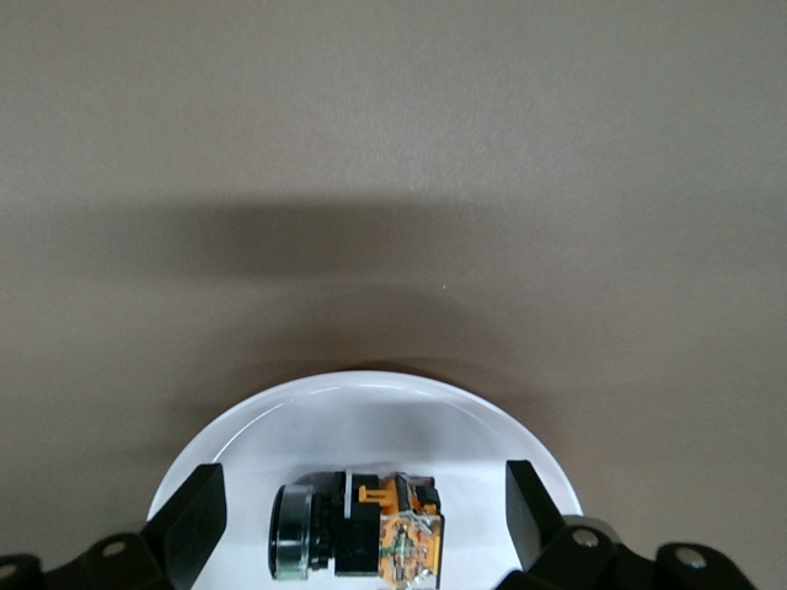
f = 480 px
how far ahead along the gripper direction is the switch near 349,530 Around 0.016 m forward.
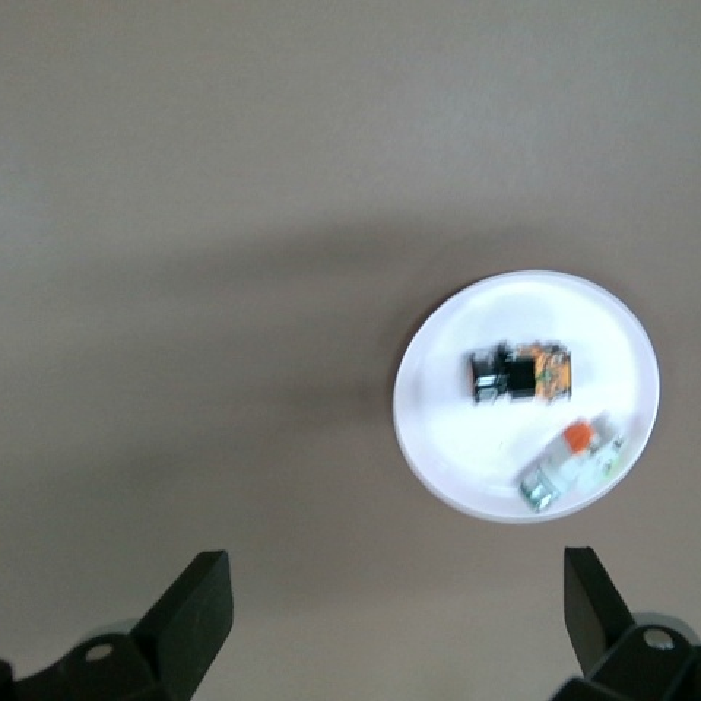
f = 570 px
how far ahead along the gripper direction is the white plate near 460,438 Around 0.249 m forward.
